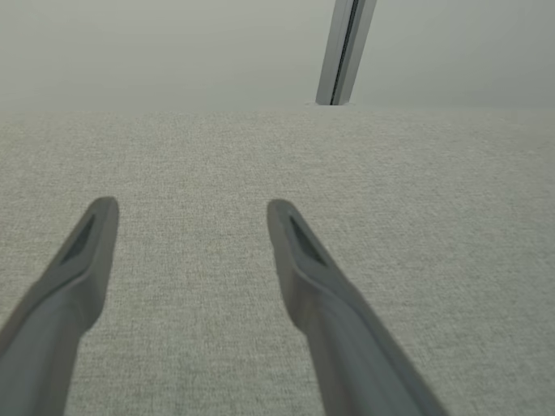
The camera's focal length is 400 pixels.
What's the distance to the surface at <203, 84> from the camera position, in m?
0.682m

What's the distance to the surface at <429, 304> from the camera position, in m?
0.219m

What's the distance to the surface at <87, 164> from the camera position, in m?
0.280m

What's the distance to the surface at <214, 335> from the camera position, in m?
0.186m

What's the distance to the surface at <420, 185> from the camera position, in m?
0.303m

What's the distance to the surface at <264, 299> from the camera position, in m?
0.205m

